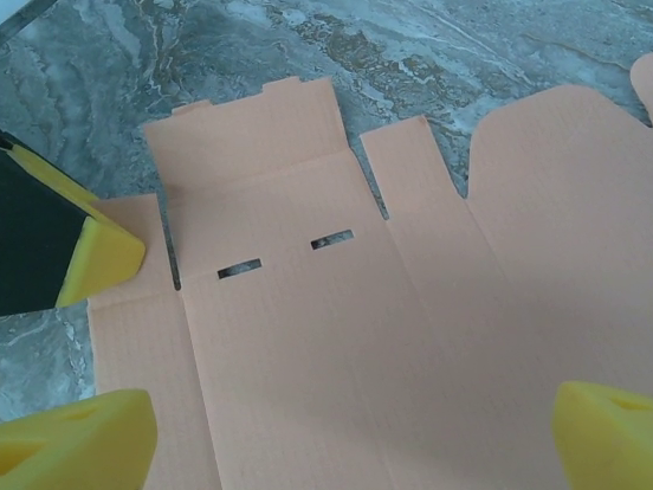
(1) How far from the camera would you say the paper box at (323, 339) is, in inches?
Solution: about 8.1 inches
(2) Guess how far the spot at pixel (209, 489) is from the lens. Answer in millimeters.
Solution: about 186 millimeters
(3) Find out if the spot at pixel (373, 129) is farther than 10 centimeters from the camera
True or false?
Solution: true
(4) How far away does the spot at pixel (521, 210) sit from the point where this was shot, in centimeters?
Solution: about 21.7 centimeters
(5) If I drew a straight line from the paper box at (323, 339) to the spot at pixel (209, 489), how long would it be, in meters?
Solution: about 0.074 meters
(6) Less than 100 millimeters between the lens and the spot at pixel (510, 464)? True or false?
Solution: false
